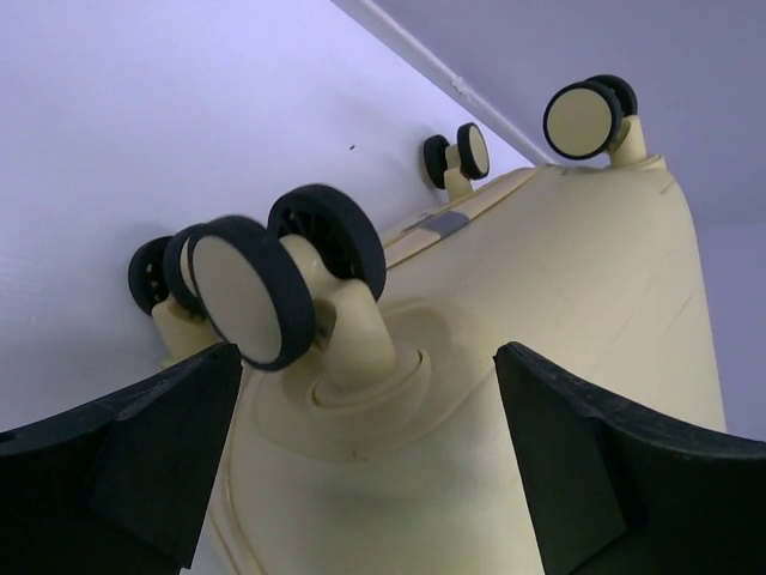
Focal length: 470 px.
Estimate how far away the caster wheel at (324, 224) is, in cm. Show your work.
True size: about 4.5 cm
Edges: (283, 195), (385, 266)
Size in the image = sqrt((385 - 283)^2 + (266 - 195)^2) = 124 px
Depth = focal length * true size / size in the image = 470 * 4.5 / 124 = 17.1 cm
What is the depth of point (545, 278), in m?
0.211
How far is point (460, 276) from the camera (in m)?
0.203
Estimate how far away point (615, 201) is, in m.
0.273
